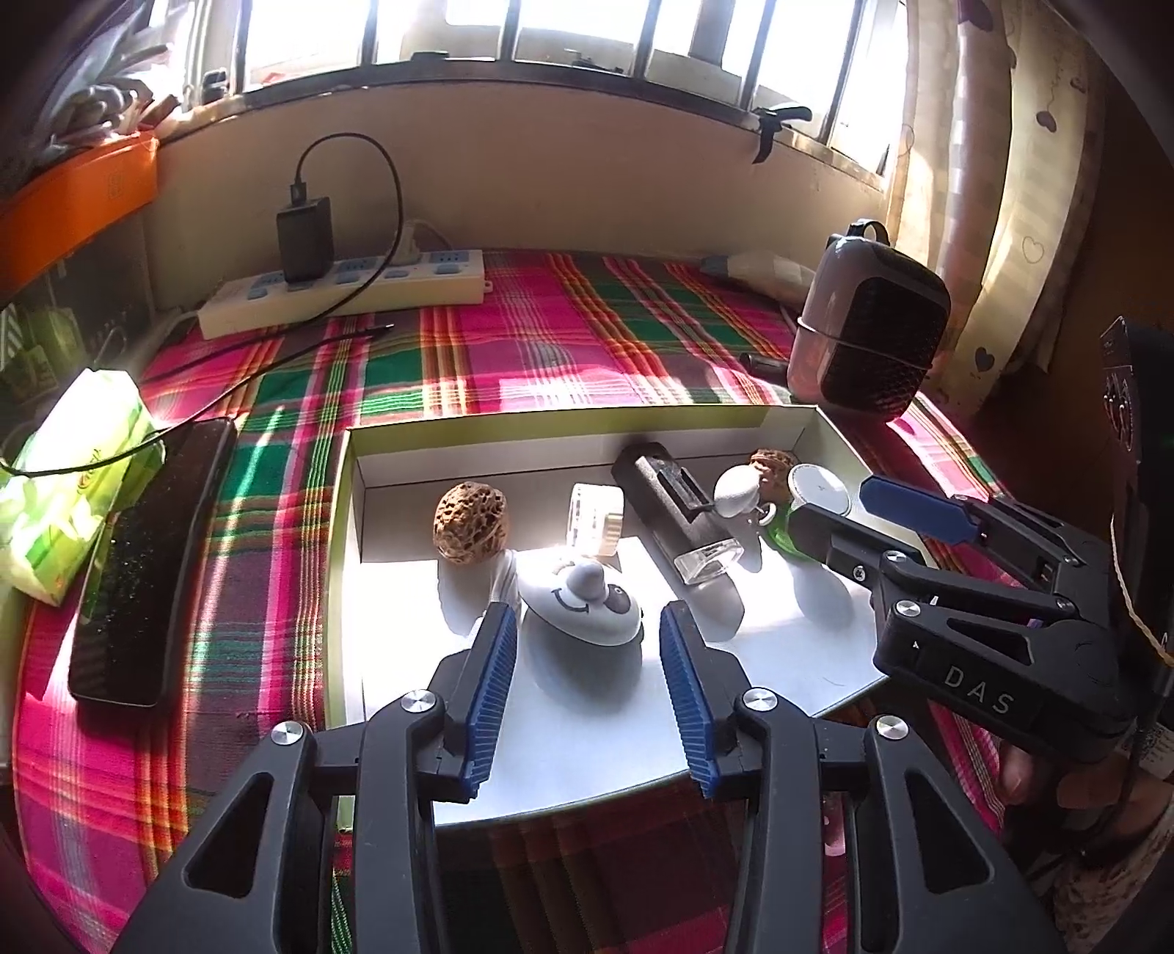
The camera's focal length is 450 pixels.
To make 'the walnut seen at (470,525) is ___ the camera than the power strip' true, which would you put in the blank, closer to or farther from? Closer to.
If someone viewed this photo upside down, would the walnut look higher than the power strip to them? Yes.
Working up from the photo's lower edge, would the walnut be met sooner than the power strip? Yes.
